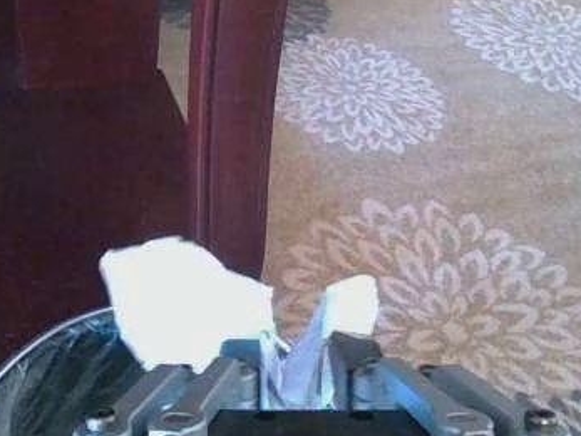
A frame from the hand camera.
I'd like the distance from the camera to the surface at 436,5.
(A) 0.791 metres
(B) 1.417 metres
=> B
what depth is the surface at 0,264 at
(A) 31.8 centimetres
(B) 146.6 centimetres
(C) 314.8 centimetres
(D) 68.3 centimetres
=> D
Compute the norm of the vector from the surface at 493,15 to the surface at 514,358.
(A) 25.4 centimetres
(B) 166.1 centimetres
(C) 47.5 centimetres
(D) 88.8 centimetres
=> D
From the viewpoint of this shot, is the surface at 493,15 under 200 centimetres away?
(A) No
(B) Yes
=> B
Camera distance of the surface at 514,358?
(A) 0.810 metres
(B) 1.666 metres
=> A
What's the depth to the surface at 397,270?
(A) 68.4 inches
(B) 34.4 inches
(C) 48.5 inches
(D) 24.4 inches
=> B
